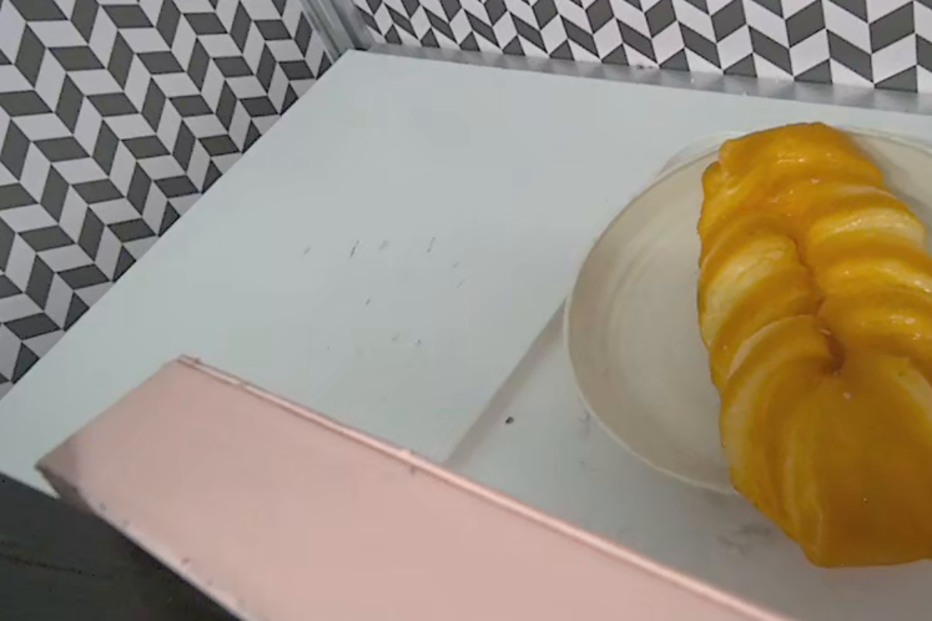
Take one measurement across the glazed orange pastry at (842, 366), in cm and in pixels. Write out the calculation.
Real size ≈ 18.9 cm
Edges: (793, 125), (883, 563)
Size in pixels = √((883 - 793)² + (563 - 125)²) = 447 px
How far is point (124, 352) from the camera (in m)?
0.568
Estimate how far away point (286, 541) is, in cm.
10.5
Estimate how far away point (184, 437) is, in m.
0.124
